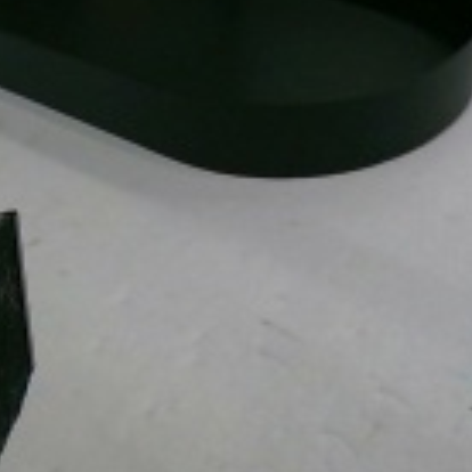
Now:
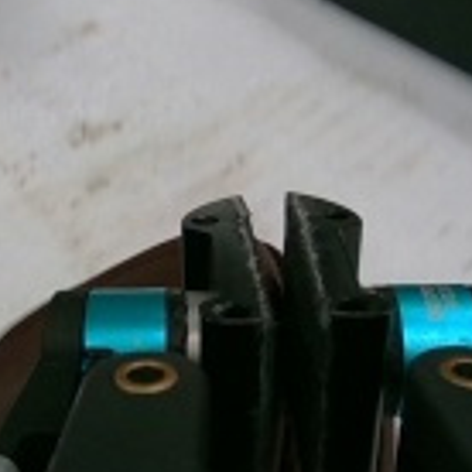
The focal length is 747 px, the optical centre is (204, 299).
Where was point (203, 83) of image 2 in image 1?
out of view
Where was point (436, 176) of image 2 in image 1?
[11, 180]
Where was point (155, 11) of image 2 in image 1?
out of view
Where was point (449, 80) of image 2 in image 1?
[26, 108]
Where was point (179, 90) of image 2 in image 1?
out of view
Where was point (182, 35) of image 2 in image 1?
out of view
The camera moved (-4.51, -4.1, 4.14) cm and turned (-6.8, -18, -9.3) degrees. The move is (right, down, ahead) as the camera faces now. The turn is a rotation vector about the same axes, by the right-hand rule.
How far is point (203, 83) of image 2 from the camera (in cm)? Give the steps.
Match in image 1: out of view, so can't triangulate
Estimated depth: about 28.3 cm
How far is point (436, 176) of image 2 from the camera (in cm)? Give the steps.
Match in image 1: (11, 180)
Lens distortion: small
Corrected for the turn = (11, 180) rotated by (6.8, 18, 9.3) degrees = (276, 80)
Parallax in x = 276 - 436 = -160 px
Pixels from centre = 276 - 204 = 72 px
Depth = (focal length * move right - pixels from centre * move ahead) / parallax = (747 * (-4.51) - 72 * 4.14) / (-160) = (-3368.97 - 298.08) / (-160) = -3667.05 / (-160) = 22.9 cm
